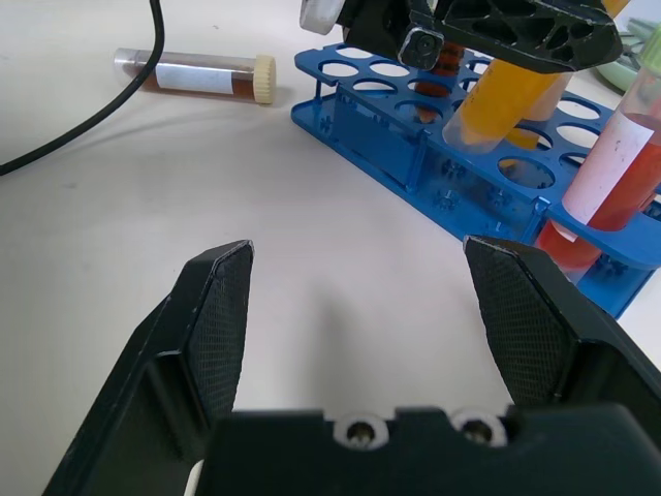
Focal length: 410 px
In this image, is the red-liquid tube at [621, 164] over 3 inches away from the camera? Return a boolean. True
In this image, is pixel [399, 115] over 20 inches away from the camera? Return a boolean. False
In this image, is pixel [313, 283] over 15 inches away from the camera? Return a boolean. False
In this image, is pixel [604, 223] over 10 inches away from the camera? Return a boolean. False
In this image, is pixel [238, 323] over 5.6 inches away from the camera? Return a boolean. False
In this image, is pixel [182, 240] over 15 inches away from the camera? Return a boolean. False
